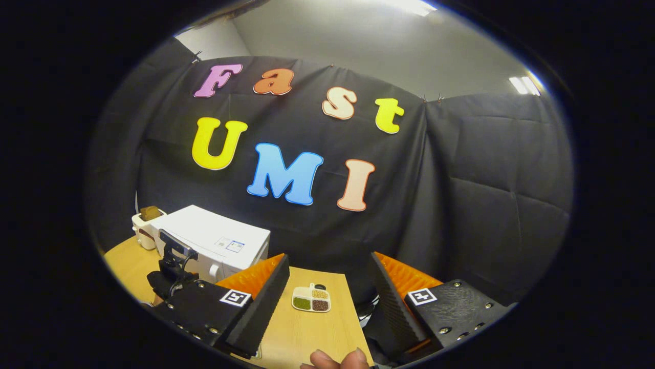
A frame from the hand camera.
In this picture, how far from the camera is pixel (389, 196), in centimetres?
The depth is 92 cm.
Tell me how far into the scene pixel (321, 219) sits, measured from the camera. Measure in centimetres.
Depth: 86 cm.
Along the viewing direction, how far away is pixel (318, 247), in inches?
34 in, roughly.
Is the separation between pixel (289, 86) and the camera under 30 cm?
Nope.
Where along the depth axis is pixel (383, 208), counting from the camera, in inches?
Pixel (383, 208) sits about 36 in away.
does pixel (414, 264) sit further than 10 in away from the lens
Yep.
